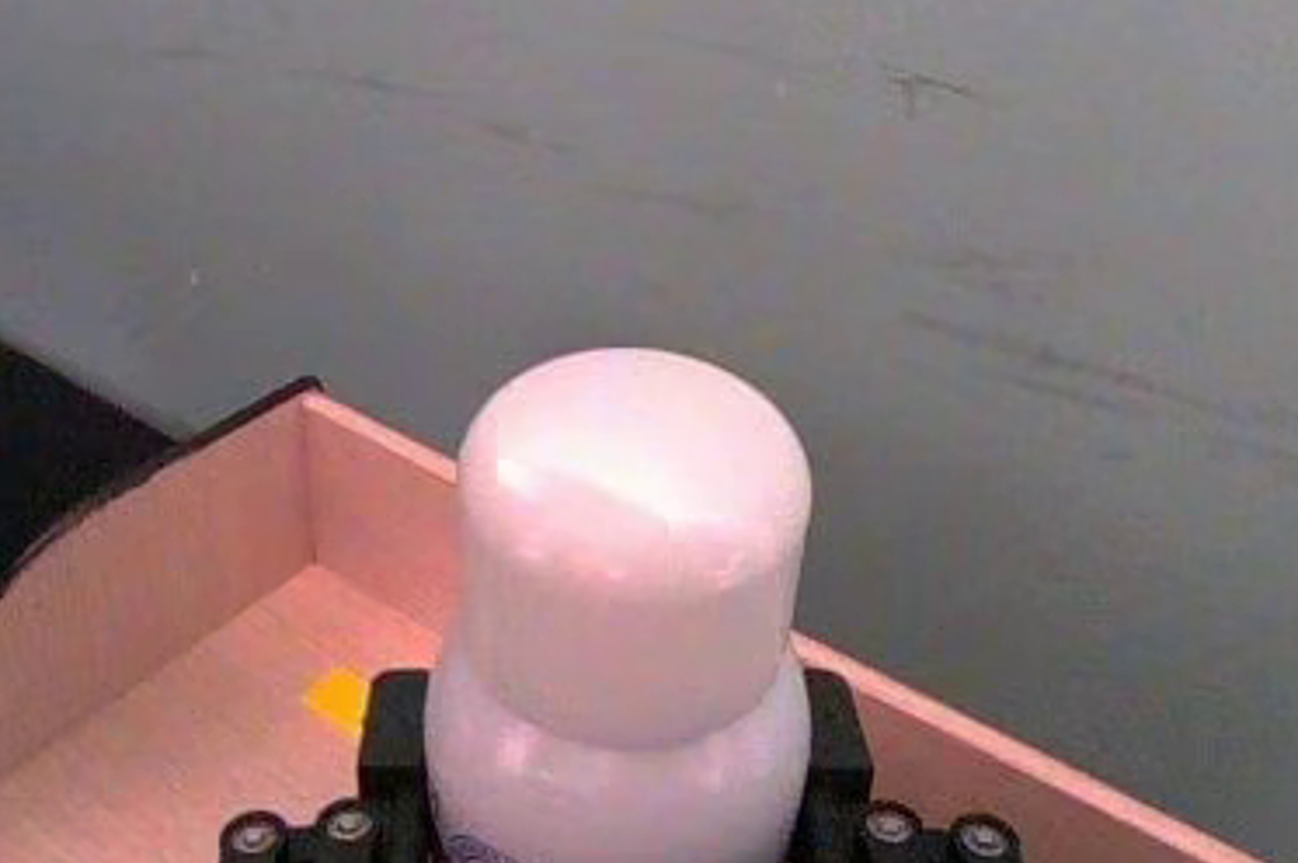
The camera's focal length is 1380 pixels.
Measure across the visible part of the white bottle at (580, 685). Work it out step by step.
Real span ≈ 3.8 cm
Endpoints: (433, 684), (802, 689)
Span in the image = √((802 - 433)² + (689 - 684)²) = 369 px
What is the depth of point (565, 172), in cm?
38.7
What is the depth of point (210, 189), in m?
0.494
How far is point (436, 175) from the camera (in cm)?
41.9
